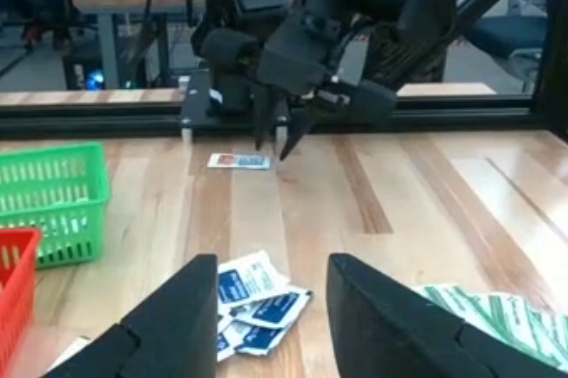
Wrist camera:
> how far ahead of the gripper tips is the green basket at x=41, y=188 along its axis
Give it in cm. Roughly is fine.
35
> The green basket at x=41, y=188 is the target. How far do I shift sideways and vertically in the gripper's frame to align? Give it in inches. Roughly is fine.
left: 7 and down: 4
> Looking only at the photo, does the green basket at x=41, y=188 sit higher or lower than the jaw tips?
higher
